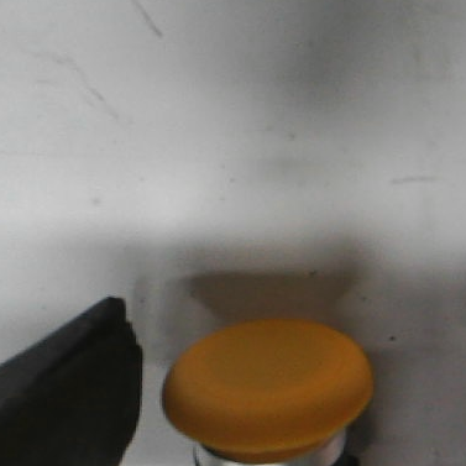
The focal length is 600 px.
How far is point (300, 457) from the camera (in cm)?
10.3
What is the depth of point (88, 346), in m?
0.096
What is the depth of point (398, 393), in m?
0.136
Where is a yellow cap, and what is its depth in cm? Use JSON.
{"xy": [262, 388], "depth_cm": 10.5}
